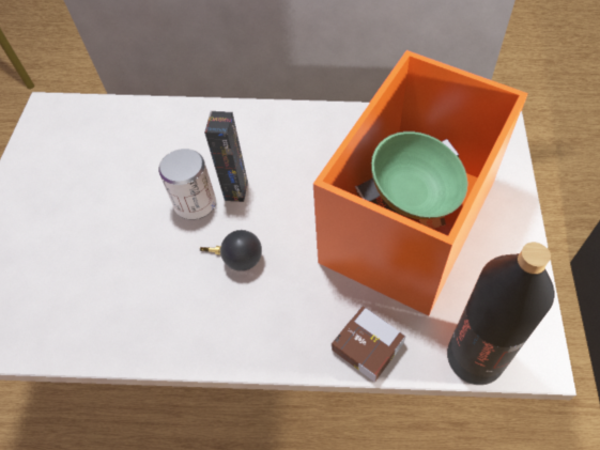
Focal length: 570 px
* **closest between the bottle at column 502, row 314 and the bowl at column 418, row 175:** the bottle
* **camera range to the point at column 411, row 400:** 145 centimetres
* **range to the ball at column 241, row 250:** 89 centimetres
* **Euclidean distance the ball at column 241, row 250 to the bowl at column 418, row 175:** 30 centimetres
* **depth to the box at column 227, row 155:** 91 centimetres
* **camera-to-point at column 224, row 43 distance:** 138 centimetres
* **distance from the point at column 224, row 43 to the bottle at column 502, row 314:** 101 centimetres
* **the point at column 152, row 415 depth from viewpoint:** 147 centimetres
